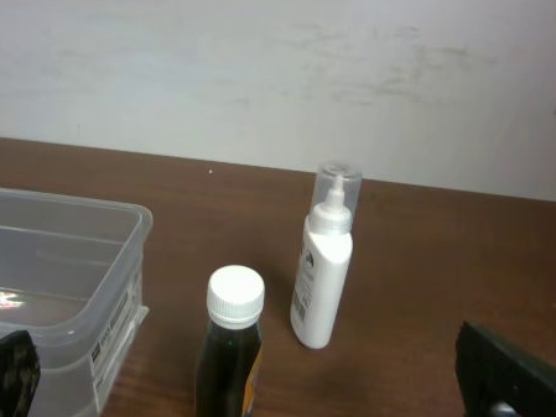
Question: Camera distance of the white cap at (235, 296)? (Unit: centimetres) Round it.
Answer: 20 centimetres

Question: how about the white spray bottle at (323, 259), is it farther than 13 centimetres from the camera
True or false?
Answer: true

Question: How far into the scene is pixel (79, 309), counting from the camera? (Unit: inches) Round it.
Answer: 13 inches

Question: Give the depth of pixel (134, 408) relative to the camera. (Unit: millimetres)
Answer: 259 millimetres

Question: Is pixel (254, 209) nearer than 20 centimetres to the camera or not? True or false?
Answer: false

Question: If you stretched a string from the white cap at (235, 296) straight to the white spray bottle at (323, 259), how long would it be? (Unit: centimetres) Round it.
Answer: 10 centimetres

